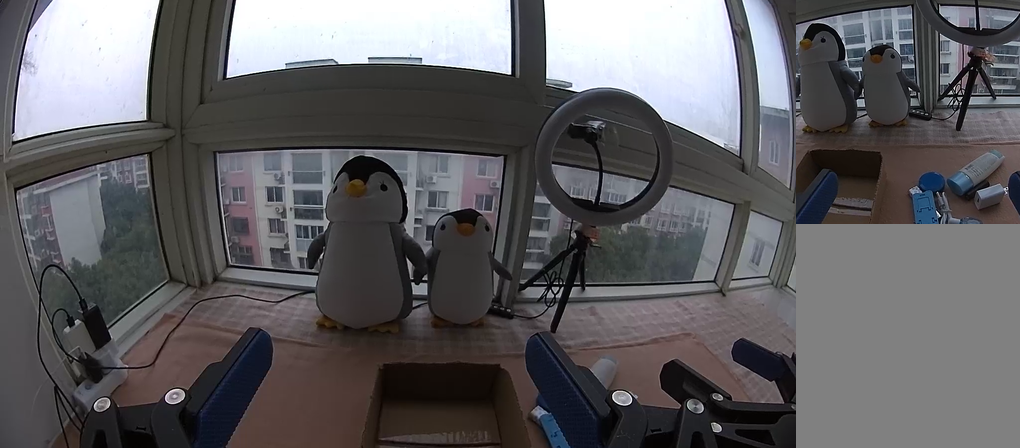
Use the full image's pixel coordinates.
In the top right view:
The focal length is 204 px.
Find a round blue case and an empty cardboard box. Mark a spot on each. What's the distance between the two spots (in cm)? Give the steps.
Round blue case: pixel (930, 182), depth ~ 36.4 cm
Empty cardboard box: pixel (843, 213), depth ~ 30.9 cm
Offset in the image plane ~ 16.3 cm
Depth offset = 36.4 - 30.9 = 5.5 cm
Straight-line distance = sqrt(offset in the image plane**2 + depth offset**2) = sqrt(16.3**2 + 5.5**2) = 17.2 cm
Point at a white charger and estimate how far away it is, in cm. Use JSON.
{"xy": [990, 196], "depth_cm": 30.4}
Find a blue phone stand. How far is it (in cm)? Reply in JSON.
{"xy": [923, 211], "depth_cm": 30.8}
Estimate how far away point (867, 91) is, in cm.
51.3
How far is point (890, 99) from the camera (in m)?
0.512
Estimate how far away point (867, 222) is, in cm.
29.7
